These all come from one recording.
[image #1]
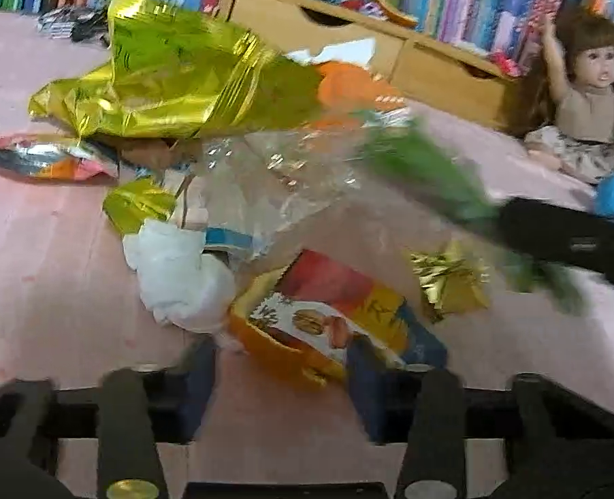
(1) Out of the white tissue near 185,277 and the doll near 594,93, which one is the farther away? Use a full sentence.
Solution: In terms of distance to the camera, between the white tissue near 185,277 and the doll near 594,93 the larger belongs to the doll.
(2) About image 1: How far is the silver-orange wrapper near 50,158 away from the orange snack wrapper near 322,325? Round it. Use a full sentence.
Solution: In the real scene, the silver-orange wrapper near 50,158 and the orange snack wrapper near 322,325 are separated by 6 inches, point to point.
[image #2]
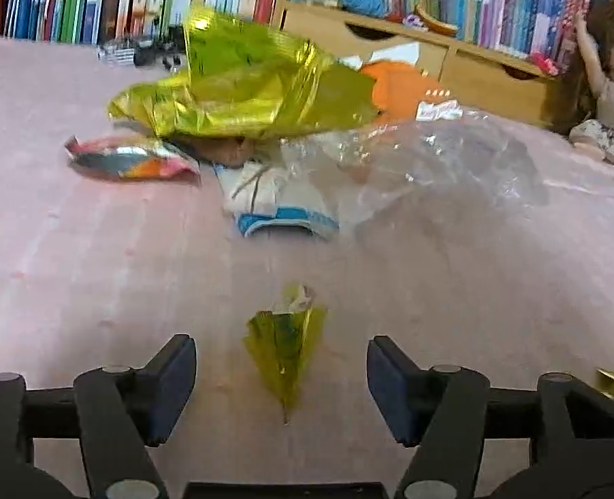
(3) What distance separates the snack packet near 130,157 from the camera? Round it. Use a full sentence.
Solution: The camera sees the snack packet near 130,157 at a depth of 10 inches.
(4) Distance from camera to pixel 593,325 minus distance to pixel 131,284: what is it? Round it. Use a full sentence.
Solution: How much farther pixel 593,325 is than pixel 131,284 from the camera: 2 inches.
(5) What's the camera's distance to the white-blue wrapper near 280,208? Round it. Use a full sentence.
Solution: Relative to the camera, the white-blue wrapper near 280,208 sits at a depth of 10 inches.
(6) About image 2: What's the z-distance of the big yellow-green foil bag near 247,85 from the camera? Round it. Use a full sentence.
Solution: Relative to the camera, the big yellow-green foil bag near 247,85 sits at a depth of 10 inches.
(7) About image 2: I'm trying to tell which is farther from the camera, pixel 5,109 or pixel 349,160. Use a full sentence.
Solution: Of pixel 5,109 and pixel 349,160, the one sitting further away is pixel 5,109.
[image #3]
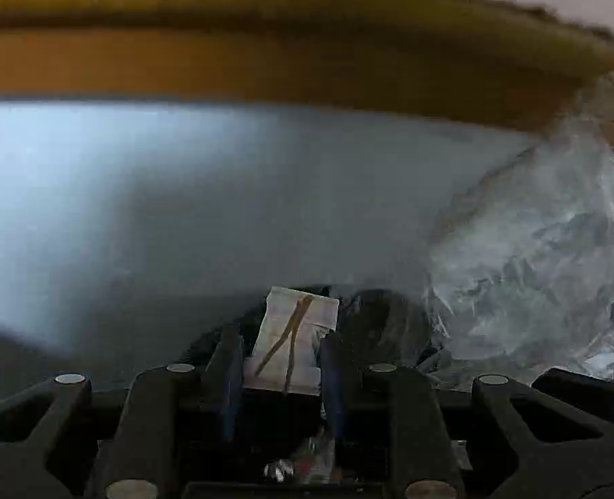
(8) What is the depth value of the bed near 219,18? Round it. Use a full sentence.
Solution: Seen from the camera, the bed near 219,18 lies at a depth of 6 inches.
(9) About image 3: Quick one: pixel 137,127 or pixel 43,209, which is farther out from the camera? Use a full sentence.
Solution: Of pixel 43,209 and pixel 137,127, the more distant from the viewpoint is pixel 43,209.
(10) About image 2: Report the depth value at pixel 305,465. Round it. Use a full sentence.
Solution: From where the picture was taken, pixel 305,465 is about 6 inches away.
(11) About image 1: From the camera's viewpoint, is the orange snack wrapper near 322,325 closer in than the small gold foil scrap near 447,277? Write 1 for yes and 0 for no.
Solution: 1
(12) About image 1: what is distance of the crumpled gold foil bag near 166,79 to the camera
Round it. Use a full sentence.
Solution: The crumpled gold foil bag near 166,79 appears at a camera distance of 8 inches.
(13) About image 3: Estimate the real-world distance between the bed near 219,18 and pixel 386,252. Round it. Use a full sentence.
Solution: Going straight from the bed near 219,18 to pixel 386,252 covers 8 inches.
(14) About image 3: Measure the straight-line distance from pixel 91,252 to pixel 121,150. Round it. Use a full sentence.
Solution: From pixel 91,252 to pixel 121,150 it is 4 inches.
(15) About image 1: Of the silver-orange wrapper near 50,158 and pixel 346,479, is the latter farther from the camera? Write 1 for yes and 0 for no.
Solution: 0
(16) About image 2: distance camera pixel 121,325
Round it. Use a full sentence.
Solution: The z-distance from the camera to pixel 121,325 is 7 inches.
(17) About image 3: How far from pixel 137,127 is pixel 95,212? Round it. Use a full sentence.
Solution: Measured in 3D, the distance from pixel 95,212 to pixel 137,127 is 3 inches.
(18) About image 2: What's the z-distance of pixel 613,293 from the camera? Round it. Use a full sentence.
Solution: Seen from the camera, pixel 613,293 lies at a depth of 11 inches.
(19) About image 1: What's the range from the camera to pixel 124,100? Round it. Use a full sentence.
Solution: The depth of pixel 124,100 is 9 inches.
